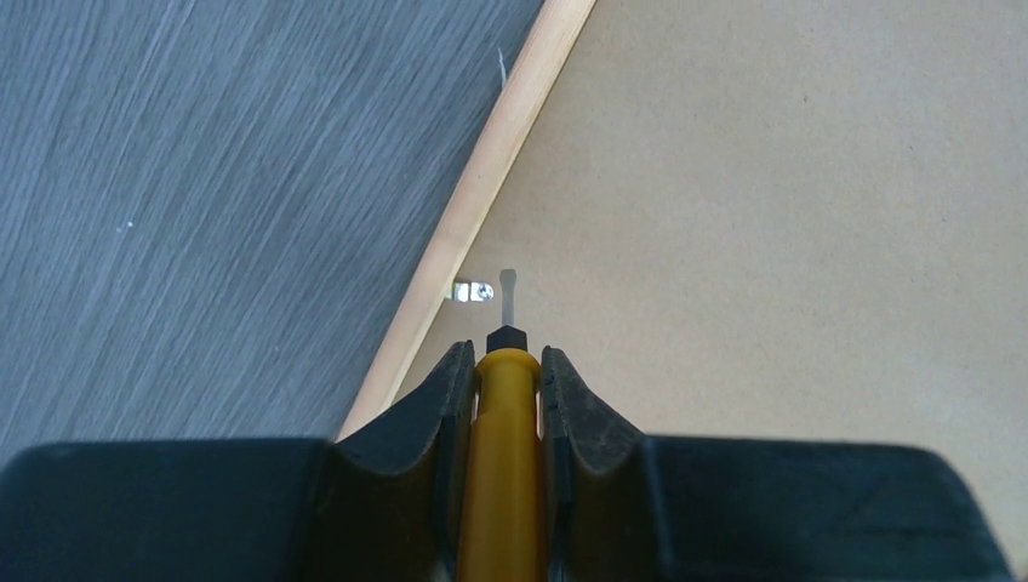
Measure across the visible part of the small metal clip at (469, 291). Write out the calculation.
Real size ≈ 1.9 cm
Opposite edges: (447, 291), (493, 291)
Size in the image = 493 - 447 = 46 px
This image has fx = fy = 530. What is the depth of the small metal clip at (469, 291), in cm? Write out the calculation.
Depth = focal length * real size / size in the image = 530 * 1.9 / 46 = 21.9 cm
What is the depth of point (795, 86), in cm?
18.6
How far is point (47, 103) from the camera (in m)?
0.215
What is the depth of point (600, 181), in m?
0.202
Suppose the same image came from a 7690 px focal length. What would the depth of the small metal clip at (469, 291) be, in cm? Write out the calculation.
Depth = focal length * real size / size in the image = 7690 * 1.9 / 46 = 317.6 cm
